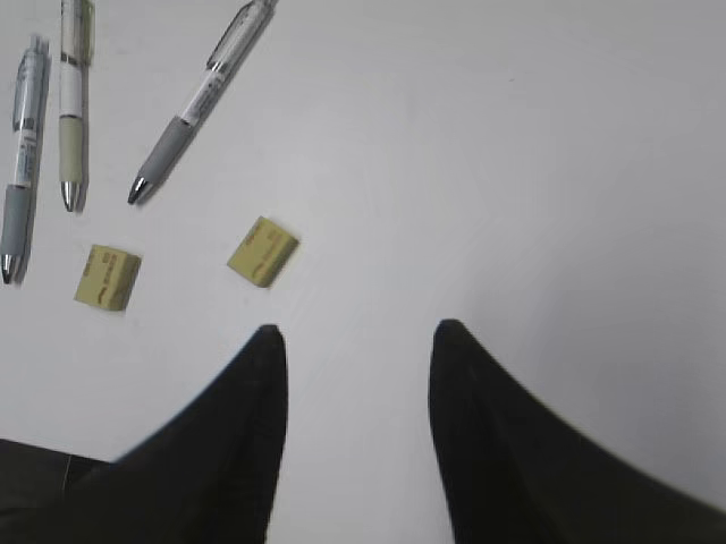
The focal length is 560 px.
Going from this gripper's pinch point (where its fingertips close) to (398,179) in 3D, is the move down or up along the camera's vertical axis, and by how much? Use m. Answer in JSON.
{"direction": "up", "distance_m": 0.062}

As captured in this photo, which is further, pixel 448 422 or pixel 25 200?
pixel 25 200

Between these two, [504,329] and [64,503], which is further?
[504,329]

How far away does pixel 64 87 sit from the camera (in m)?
0.308

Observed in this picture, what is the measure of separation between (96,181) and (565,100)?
24.9 cm

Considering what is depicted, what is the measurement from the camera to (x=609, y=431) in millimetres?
255

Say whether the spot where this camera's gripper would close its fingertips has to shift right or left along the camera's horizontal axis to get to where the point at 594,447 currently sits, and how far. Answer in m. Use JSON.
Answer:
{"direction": "right", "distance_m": 0.032}

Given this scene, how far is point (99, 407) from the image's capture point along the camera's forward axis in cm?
28.6

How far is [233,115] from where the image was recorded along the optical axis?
30.0cm

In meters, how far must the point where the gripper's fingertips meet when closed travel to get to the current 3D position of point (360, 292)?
0.156

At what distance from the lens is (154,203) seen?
0.975ft

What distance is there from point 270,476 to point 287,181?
204 mm

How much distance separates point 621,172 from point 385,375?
0.151 meters

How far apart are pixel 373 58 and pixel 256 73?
6.4 cm

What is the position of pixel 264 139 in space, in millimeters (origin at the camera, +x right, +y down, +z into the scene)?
(-53, -59, 295)

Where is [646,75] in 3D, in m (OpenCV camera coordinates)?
(0.139, -0.087, 0.278)

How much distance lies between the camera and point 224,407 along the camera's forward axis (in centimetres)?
8.4

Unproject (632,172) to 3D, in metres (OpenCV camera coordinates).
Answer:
(0.129, -0.038, 0.271)

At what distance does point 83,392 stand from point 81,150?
0.129m

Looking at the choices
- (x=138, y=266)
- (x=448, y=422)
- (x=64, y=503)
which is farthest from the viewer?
(x=138, y=266)

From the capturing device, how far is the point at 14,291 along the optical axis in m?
0.300

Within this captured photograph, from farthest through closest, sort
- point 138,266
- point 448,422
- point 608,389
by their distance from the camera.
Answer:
point 138,266 > point 608,389 > point 448,422

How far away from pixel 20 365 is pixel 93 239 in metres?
0.075

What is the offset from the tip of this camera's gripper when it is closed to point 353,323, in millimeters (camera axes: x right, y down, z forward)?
(-5, 11, 155)

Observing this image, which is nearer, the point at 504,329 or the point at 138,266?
the point at 504,329

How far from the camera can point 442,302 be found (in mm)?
272

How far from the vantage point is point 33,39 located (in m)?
0.321
